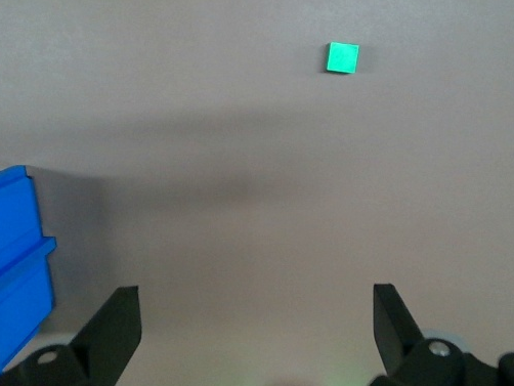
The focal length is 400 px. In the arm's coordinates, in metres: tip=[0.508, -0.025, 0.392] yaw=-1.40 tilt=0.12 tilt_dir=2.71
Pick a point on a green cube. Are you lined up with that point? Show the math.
Green cube: at (343, 54)
Spot straight below the gripper: (291, 130)
Offset right in the image: about 0.067 m
Offset up in the image: about 0.101 m
Image right, in the arm's axes = (cos(yaw), sin(yaw)) = (cos(-1.40), sin(-1.40)) = (0.170, -0.985)
Image up, in the arm's axes = (-sin(yaw), cos(yaw)) = (0.985, 0.170)
Move = offset right * image right + offset up * image up = 0.067 * (0.170, -0.985) + 0.101 * (0.985, 0.170) = (0.111, -0.049) m
Target = tip + move = (0.508, -0.025) + (0.111, -0.049) = (0.619, -0.074) m
Length of the move = sqrt(0.111^2 + (-0.049)^2) = 0.121 m
Lined up (within 0.02 m)? 0.121 >= 0.02, so no
